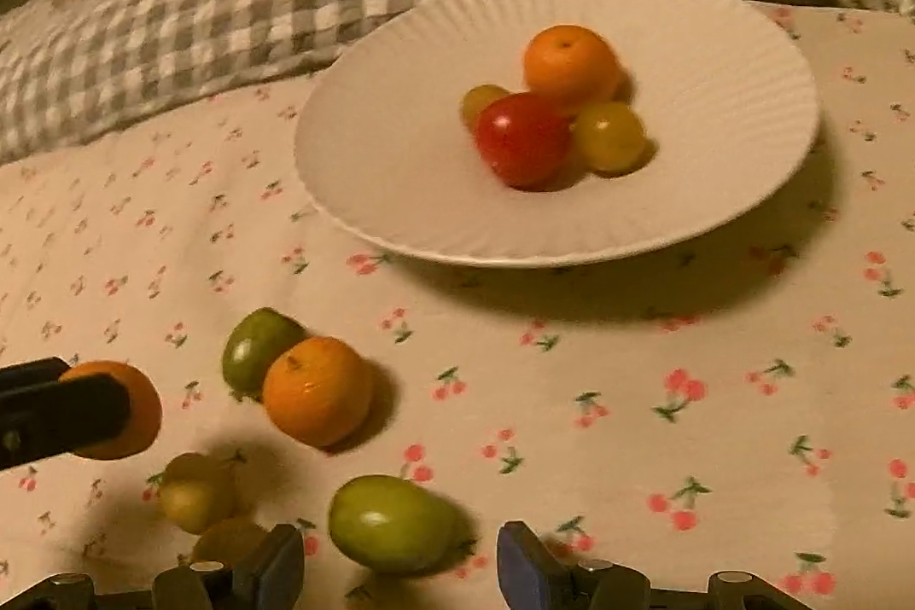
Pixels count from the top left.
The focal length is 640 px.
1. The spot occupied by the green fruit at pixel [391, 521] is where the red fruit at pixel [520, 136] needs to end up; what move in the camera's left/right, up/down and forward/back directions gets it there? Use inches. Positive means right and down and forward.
[-1.8, 5.1, -2.1]
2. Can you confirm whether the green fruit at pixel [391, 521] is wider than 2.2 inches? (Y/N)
N.
